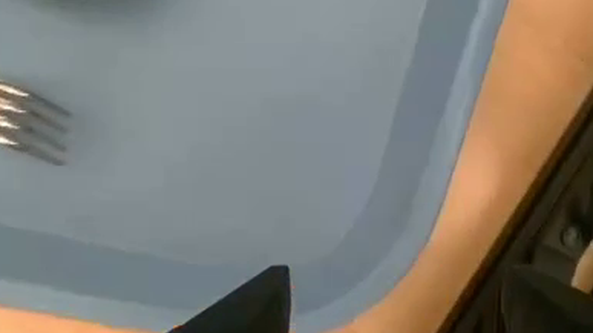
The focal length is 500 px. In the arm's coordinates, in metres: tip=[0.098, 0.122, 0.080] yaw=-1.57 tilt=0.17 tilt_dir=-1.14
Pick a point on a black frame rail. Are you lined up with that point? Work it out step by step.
Black frame rail: pixel (480, 300)
Where the gripper would land: (344, 189)
Error right in the picture ≈ 0.055 m
Error up in the picture ≈ -0.047 m
Picture right, in the arm's axes = (cos(yaw), sin(yaw)) = (cos(-1.57), sin(-1.57)) = (0.001, -1.000)
Picture up, in the arm's axes = (-sin(yaw), cos(yaw)) = (1.000, 0.001)
Move = error right × picture right + error up × picture up = 0.055 × (0.001, -1.000) + (-0.047) × (1.000, 0.001) = (-0.047, -0.055) m
New position = tip + move = (0.098, 0.122) + (-0.047, -0.055) = (0.051, 0.067) m
Length of the move = √((-0.047)² + (-0.055)²) = 0.072 m
Lined up (within 0.02 m)? 0.072 ≥ 0.02, so no
